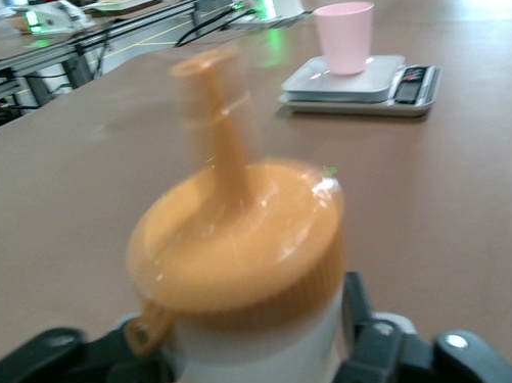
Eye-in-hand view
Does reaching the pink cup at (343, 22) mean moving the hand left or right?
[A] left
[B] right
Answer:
[B] right
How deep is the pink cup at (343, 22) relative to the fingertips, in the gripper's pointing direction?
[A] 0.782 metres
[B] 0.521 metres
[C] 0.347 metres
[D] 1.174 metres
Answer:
[C] 0.347 metres
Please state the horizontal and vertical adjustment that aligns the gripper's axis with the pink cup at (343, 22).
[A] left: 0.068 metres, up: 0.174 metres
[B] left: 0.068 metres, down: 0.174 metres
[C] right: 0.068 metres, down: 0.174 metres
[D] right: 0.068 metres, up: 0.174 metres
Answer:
[D] right: 0.068 metres, up: 0.174 metres
